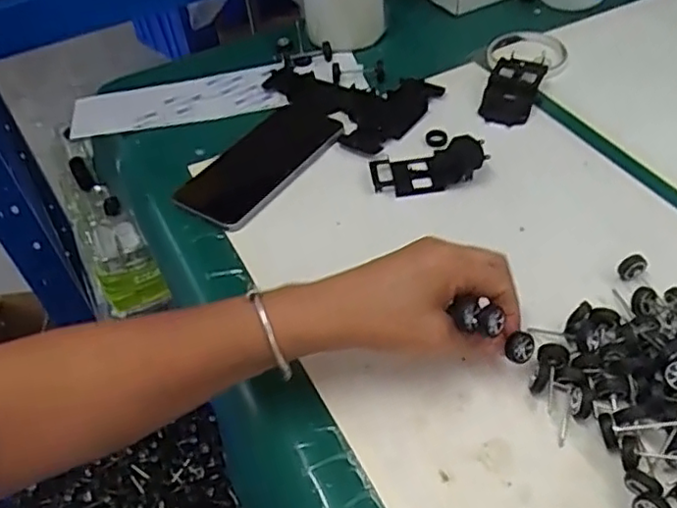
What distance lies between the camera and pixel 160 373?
36.2cm

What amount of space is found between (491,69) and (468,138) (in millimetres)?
125

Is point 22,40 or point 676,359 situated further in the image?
point 22,40

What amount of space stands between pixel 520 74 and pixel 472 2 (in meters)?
0.168

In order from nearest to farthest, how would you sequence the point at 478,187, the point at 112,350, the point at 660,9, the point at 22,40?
the point at 112,350 → the point at 478,187 → the point at 22,40 → the point at 660,9

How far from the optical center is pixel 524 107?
0.592m

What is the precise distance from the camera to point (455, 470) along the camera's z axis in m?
0.370

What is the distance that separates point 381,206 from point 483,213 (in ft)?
0.275

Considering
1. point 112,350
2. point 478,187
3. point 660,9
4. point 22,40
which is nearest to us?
point 112,350

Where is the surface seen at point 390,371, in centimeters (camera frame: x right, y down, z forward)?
(3.4, 7.6, 41.7)

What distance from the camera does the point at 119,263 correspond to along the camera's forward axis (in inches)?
35.17

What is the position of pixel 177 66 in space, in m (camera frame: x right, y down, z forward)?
(-0.174, -0.203, 0.700)

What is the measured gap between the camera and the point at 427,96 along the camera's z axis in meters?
0.620

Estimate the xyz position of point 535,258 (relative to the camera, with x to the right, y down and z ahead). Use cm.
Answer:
(14.6, 0.3, 47.2)

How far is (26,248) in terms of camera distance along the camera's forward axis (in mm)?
803

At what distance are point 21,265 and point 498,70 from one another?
62.1 cm

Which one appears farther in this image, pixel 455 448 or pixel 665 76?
pixel 665 76

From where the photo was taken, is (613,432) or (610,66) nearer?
(613,432)

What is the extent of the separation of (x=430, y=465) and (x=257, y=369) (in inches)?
4.58

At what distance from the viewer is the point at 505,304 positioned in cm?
39.1

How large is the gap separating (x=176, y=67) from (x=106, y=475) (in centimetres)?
60.6

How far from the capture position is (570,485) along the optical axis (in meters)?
0.358

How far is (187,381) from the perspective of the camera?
37.0 cm
